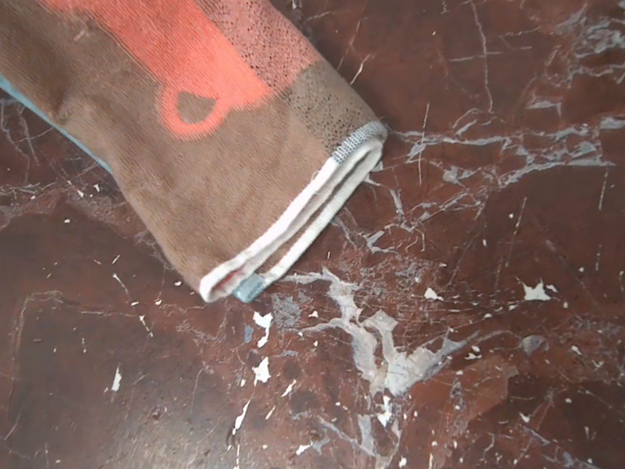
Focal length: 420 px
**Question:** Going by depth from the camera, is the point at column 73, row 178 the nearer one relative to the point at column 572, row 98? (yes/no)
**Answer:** No

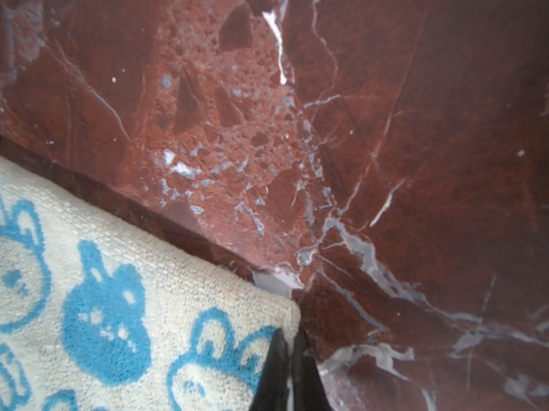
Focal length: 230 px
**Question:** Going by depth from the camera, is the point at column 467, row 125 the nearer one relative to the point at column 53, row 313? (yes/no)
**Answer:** Yes

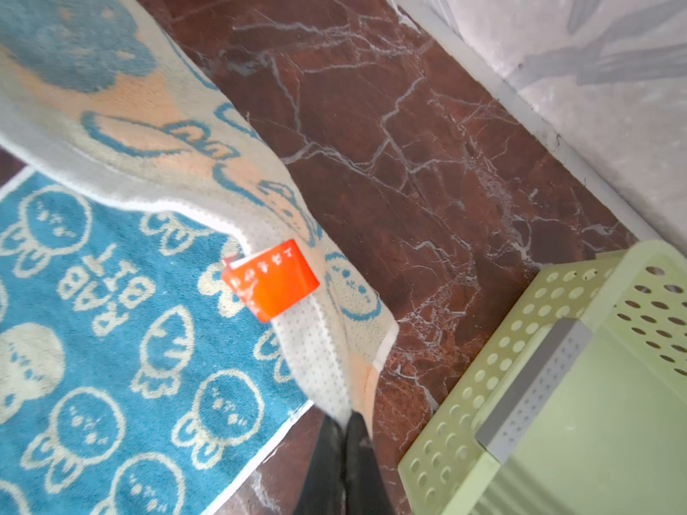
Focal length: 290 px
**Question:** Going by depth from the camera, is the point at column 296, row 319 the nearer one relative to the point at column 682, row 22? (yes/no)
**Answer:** Yes

